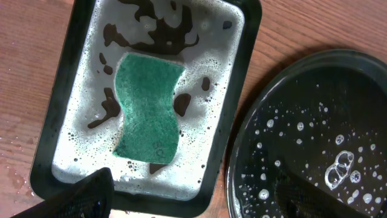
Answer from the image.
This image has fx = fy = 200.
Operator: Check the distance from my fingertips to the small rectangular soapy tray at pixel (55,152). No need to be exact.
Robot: 8 inches
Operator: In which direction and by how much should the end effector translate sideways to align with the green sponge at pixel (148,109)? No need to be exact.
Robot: Left by 2 inches
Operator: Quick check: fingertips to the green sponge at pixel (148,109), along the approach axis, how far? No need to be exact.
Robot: 5 inches
